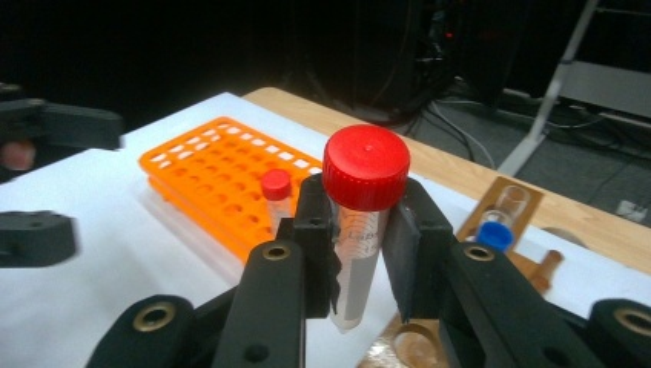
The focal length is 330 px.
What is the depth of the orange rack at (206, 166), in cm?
38.1
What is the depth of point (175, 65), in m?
1.151
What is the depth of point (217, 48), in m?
1.307
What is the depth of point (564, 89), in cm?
138.8
